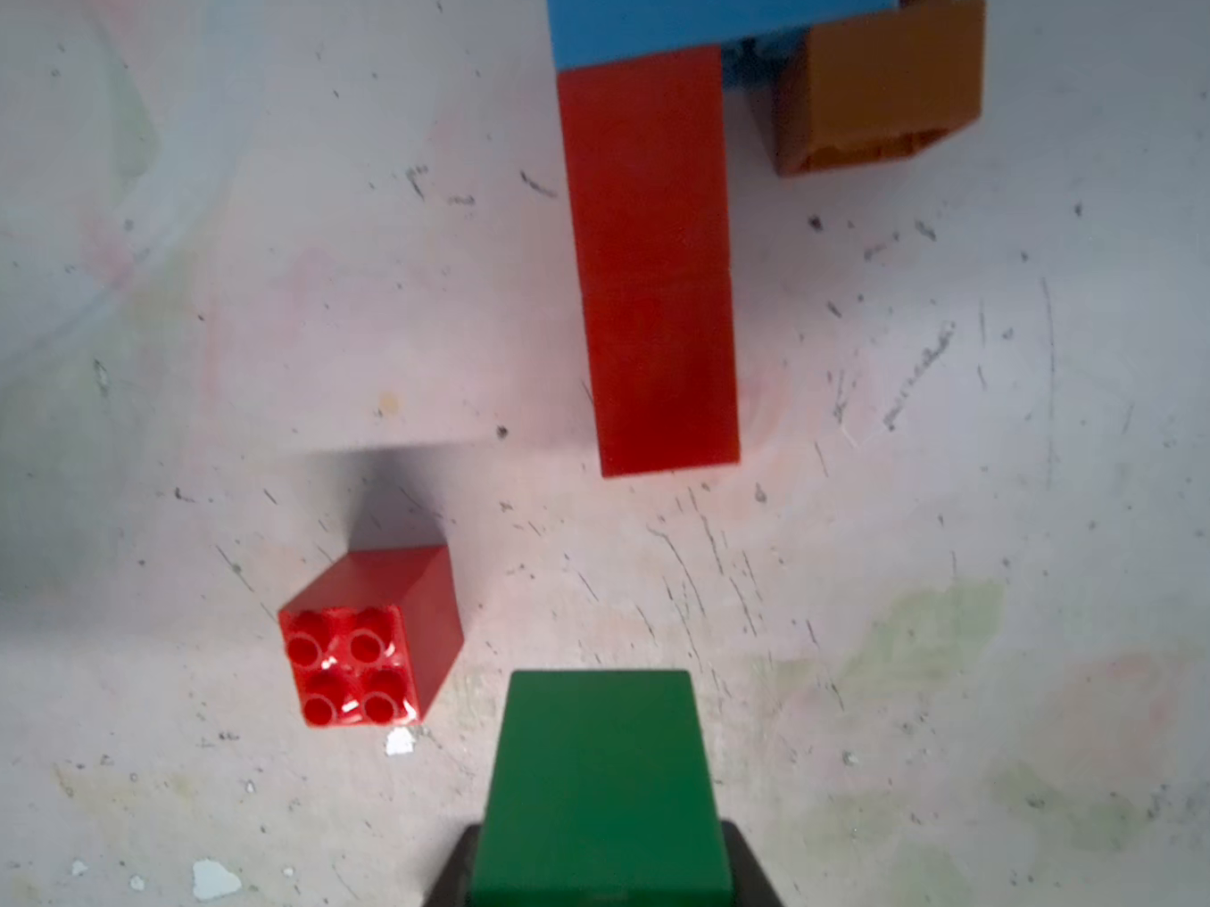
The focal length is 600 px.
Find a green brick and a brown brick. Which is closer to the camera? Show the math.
Green brick: pixel (601, 784), depth ≈ 8.3 cm
Brown brick: pixel (882, 78), depth ≈ 11.6 cm
Comparison: 8.3 < 11.6
Answer: green brick
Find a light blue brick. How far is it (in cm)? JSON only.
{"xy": [714, 4], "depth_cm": 11.6}
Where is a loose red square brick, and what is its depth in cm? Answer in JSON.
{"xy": [370, 636], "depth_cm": 14.8}
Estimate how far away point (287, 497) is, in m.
0.18
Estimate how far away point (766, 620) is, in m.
0.18
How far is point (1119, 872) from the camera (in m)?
0.20
